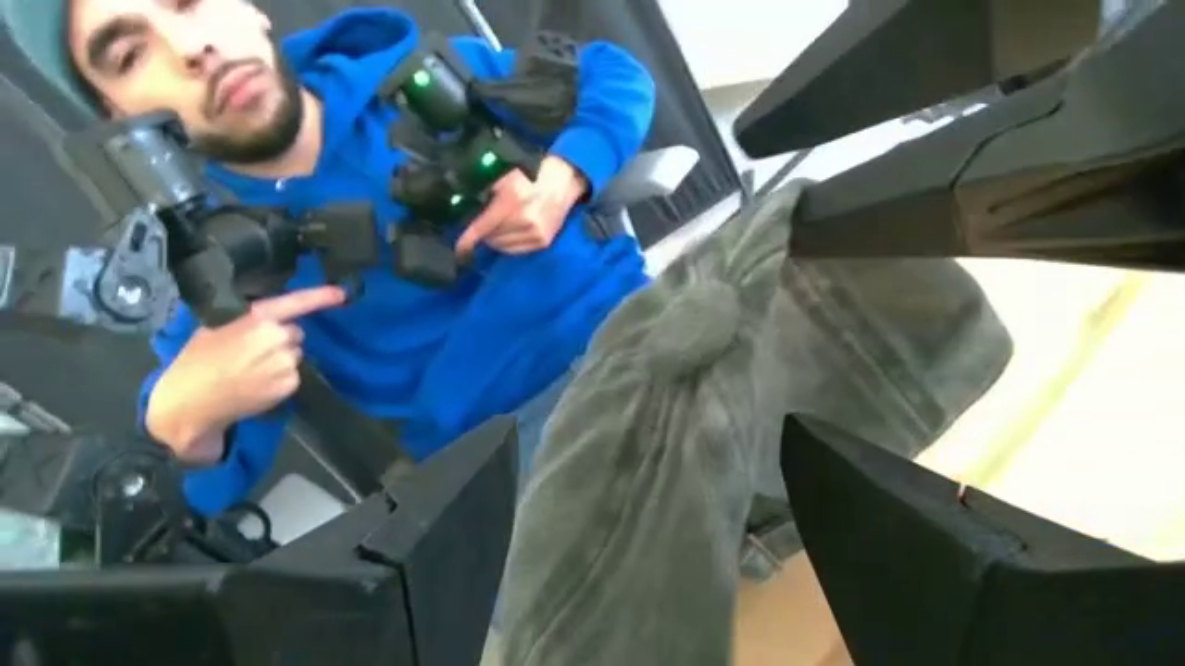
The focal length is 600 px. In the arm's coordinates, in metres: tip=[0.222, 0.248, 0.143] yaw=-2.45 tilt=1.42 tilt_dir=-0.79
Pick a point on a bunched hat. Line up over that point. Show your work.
Bunched hat: at (669, 407)
Going straight down, the gripper lands at: (659, 436)
Error right in the image ≈ 0.003 m
Error up in the image ≈ 0.001 m
Image right, in the arm's axes = (cos(yaw), sin(yaw)) = (cos(-2.45), sin(-2.45)) = (-0.770, -0.638)
Image up, in the arm's axes = (-sin(yaw), cos(yaw)) = (0.638, -0.770)
Move = error right · image right + error up · image up = 0.003 · (-0.770, -0.638) + 0.001 · (0.638, -0.770) = (-0.002, -0.003) m
New position = tip + move = (0.222, 0.248) + (-0.002, -0.003) = (0.220, 0.245) m
Distance to move = √((-0.002)² + (-0.003)²) = 0.004 m
Lined up before the move (within 0.02 m)? 0.004 < 0.02, so yes
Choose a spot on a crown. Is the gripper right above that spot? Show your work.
Crown: at (647, 461)
Going straight down, the gripper lands at: (659, 436)
Error right in the image ≈ -0.003 m
Error up in the image ≈ -0.005 m
Image right, in the arm's axes = (cos(yaw), sin(yaw)) = (cos(-2.45), sin(-2.45)) = (-0.770, -0.638)
Image up, in the arm's axes = (-sin(yaw), cos(yaw)) = (0.638, -0.770)
Move = error right · image right + error up · image up = -0.003 · (-0.770, -0.638) + (-0.005) · (0.638, -0.770) = (-0.001, 0.006) m
New position = tip + move = (0.222, 0.248) + (-0.001, 0.006) = (0.221, 0.254) m
Distance to move = √((-0.001)² + 0.006²) = 0.006 m
Lined up (within 0.02 m)? 0.006 < 0.02, so yes
